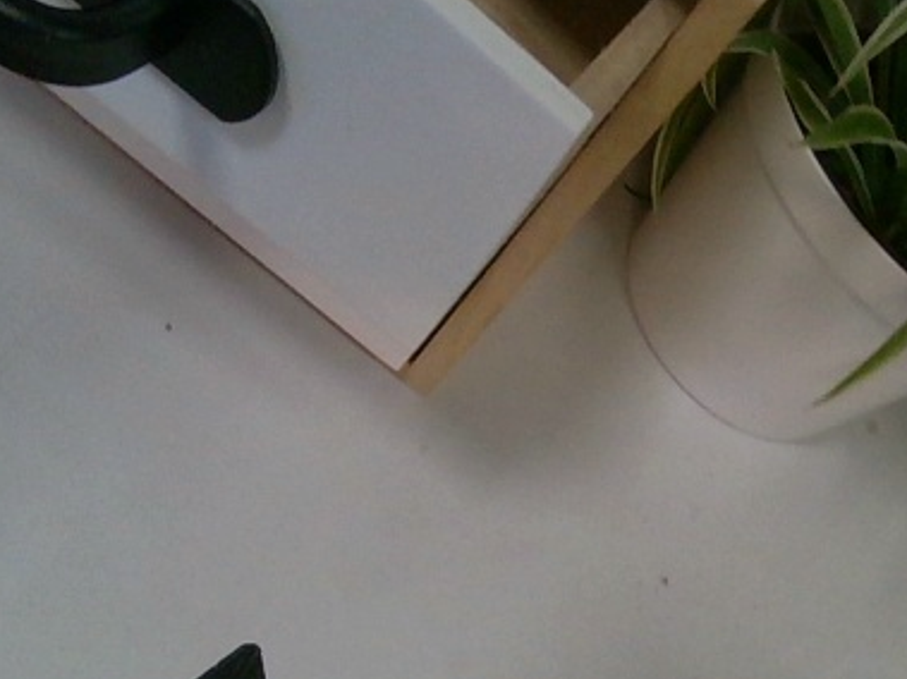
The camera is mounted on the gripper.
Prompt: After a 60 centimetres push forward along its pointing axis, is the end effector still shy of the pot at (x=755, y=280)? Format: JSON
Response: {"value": false}

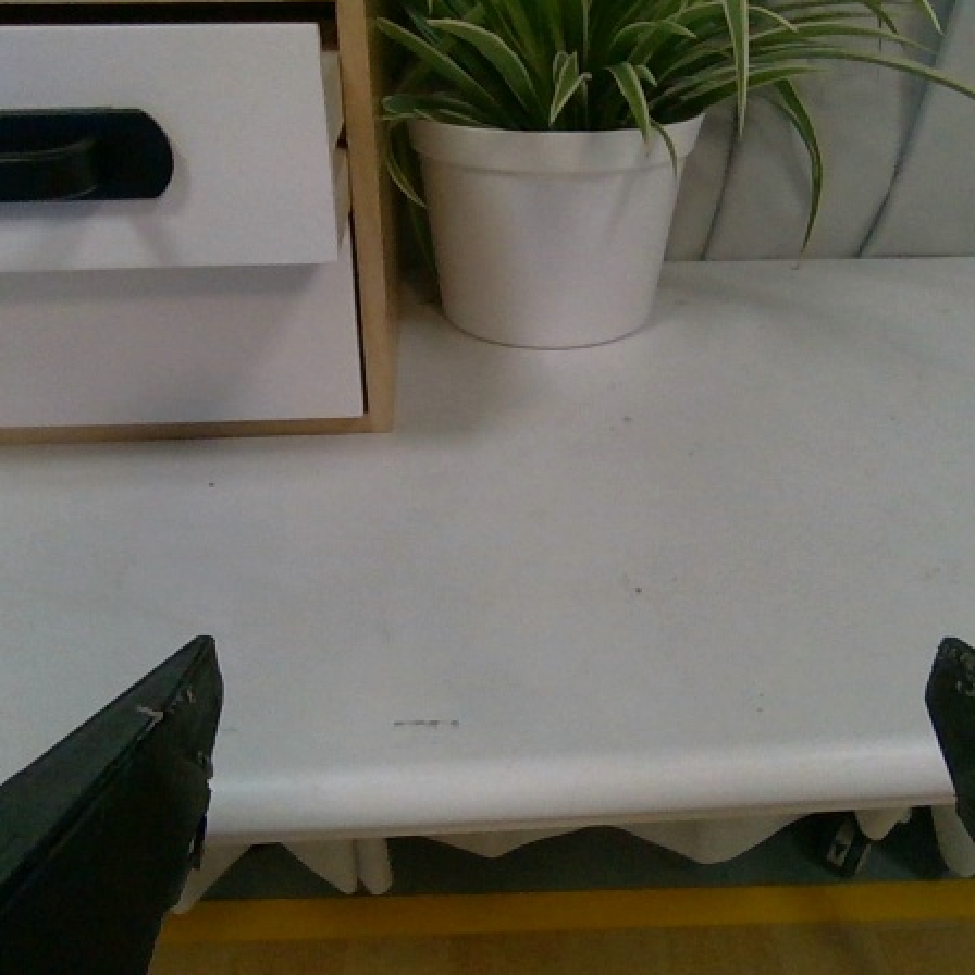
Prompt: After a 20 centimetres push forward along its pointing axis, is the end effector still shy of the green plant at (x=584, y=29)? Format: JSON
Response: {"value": true}

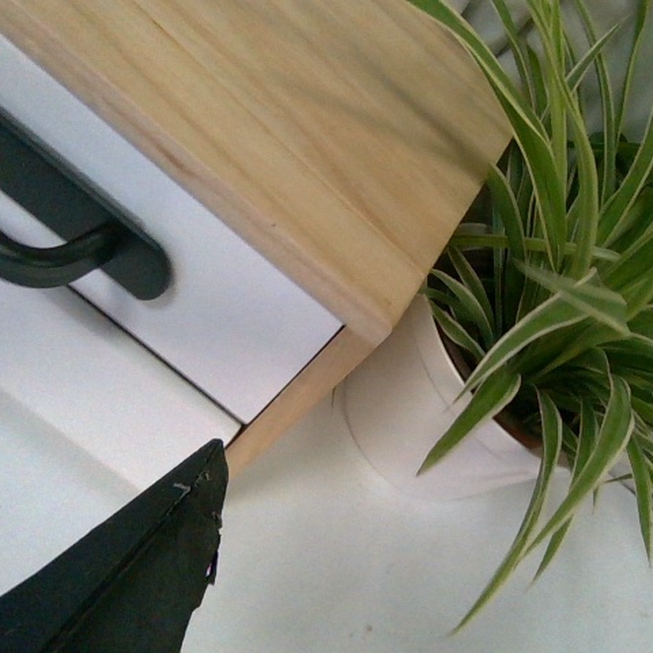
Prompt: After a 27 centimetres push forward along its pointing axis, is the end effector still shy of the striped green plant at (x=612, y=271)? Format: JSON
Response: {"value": false}

